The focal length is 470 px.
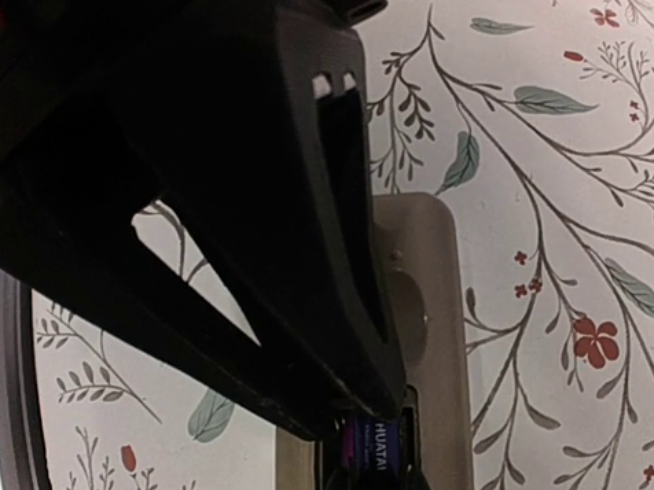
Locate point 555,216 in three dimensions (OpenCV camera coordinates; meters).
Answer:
(0.072, -0.009, 0.135)

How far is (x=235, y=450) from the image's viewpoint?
0.126 metres

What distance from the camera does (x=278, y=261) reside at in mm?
61

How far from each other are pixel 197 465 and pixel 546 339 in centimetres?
10.8

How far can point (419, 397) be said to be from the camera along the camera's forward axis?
103mm

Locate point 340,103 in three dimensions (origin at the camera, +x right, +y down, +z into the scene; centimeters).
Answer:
(0.2, -2.9, 9.3)

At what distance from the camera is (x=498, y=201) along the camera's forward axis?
141 millimetres

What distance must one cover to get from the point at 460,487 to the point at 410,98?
0.131 m

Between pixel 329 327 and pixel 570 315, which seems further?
pixel 570 315

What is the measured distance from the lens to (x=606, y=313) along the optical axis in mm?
119

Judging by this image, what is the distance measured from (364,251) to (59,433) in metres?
0.130

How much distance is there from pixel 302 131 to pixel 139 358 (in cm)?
12.0

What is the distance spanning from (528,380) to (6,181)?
12.7 cm

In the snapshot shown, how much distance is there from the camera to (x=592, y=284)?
123 millimetres

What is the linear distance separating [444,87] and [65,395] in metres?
0.178

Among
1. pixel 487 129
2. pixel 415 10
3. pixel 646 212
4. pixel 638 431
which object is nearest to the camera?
pixel 638 431

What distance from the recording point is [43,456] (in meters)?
0.140

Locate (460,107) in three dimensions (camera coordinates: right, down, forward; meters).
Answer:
(0.048, -0.050, 0.158)

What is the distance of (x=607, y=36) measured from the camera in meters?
0.161

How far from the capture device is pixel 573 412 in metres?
0.110

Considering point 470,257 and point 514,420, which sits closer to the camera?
point 514,420

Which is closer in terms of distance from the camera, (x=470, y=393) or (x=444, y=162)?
(x=470, y=393)

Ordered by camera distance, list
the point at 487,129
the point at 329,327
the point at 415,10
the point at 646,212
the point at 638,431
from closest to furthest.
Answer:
the point at 329,327, the point at 638,431, the point at 646,212, the point at 487,129, the point at 415,10
